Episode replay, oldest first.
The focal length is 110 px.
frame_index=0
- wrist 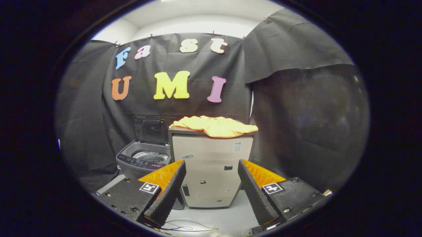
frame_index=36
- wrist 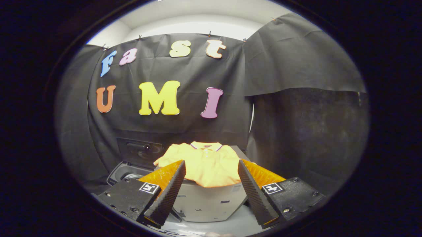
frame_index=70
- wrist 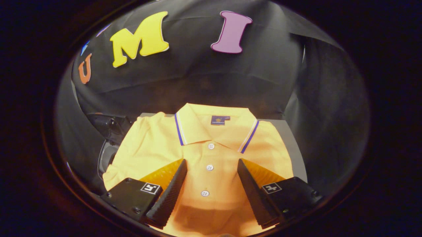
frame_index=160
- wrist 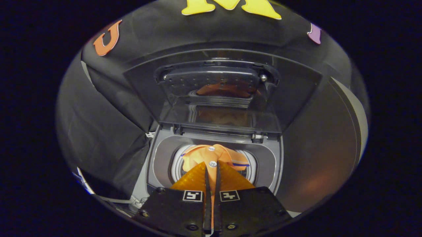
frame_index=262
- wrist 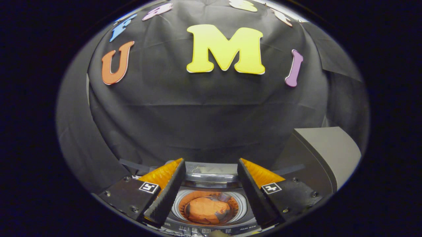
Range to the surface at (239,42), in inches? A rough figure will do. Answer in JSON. {"estimate_in": 14}
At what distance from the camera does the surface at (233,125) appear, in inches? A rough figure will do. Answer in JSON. {"estimate_in": 23}
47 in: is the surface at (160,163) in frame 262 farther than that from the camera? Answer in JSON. {"estimate": false}
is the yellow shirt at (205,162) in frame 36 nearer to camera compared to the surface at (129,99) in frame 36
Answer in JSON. {"estimate": true}
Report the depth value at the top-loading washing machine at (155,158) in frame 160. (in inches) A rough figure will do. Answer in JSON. {"estimate_in": 9}
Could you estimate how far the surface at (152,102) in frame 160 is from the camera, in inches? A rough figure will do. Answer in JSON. {"estimate_in": 8}
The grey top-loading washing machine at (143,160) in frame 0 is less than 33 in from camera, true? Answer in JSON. {"estimate": true}
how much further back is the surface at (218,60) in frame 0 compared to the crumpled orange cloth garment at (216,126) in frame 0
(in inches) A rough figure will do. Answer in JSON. {"estimate_in": 18}
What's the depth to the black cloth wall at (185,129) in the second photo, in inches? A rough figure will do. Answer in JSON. {"estimate_in": 34}
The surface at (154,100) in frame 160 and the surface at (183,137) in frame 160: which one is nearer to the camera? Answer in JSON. {"estimate": "surface at (154,100) in frame 160"}
